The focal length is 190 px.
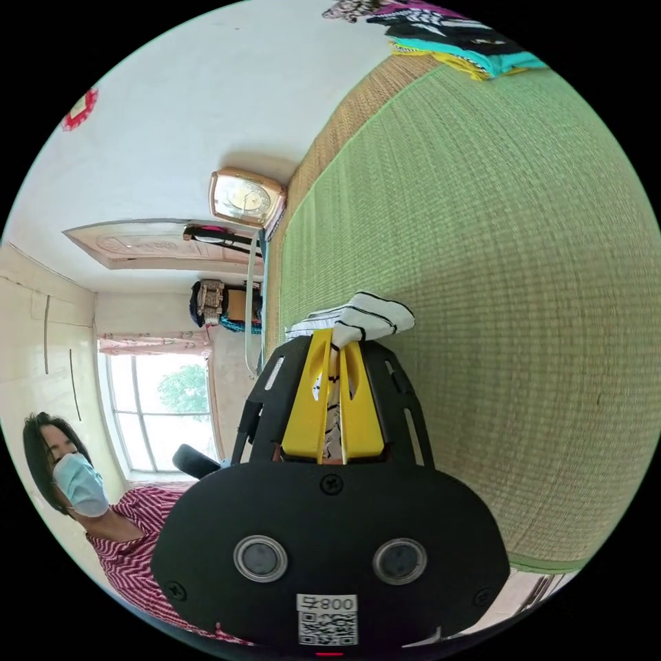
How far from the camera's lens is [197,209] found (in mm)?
736

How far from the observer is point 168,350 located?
195.3cm

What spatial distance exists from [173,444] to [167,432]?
21.8 cm

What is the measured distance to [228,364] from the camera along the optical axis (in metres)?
2.435

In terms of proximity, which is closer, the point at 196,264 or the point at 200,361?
the point at 196,264

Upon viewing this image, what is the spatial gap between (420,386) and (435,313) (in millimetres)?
81

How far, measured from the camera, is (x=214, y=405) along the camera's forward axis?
2353 mm

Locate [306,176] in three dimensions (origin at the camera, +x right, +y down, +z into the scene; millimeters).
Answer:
(-73, -540, 510)

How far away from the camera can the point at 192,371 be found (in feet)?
7.483

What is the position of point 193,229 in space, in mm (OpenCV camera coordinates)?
(-799, -642, 871)

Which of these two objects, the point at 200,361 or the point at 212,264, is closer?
the point at 212,264

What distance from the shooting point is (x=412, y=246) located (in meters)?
0.205

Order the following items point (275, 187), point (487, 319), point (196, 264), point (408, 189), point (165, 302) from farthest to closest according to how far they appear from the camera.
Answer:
point (165, 302), point (196, 264), point (275, 187), point (408, 189), point (487, 319)

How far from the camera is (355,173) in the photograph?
290 millimetres

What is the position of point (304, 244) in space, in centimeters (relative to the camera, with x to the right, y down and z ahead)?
(-6.6, -26.2, 50.4)

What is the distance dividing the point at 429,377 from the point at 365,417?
15.0 centimetres

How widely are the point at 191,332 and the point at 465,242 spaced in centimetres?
276.2

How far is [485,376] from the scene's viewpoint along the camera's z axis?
13.4 centimetres

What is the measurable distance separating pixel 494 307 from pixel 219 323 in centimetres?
234.5

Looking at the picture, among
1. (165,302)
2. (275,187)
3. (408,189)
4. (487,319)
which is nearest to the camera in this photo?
(487,319)

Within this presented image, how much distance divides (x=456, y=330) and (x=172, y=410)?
328.7 centimetres

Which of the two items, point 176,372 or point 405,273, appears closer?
point 405,273

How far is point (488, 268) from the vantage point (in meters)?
0.131
